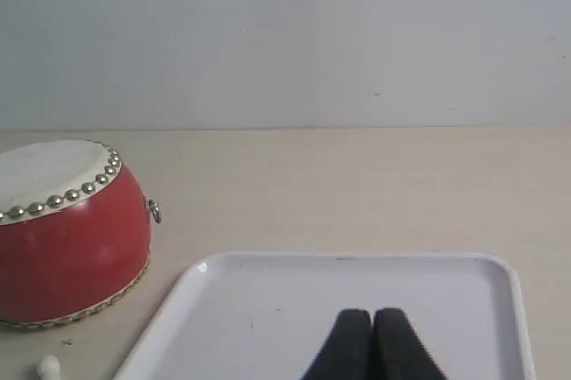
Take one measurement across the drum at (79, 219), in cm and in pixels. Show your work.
Real span ≈ 13.5 cm
Opposite edges: (79, 140), (79, 318)
Apparent span = 318 - 140 = 178 px
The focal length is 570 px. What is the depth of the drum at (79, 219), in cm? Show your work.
Depth = focal length · real span / apparent span = 570 · 13.5 / 178 = 43.2 cm
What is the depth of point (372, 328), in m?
0.105
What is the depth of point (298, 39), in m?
0.646
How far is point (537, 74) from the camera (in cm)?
63.8
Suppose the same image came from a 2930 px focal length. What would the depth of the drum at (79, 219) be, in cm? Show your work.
Depth = focal length · real span / apparent span = 2930 · 13.5 / 178 = 222.2 cm
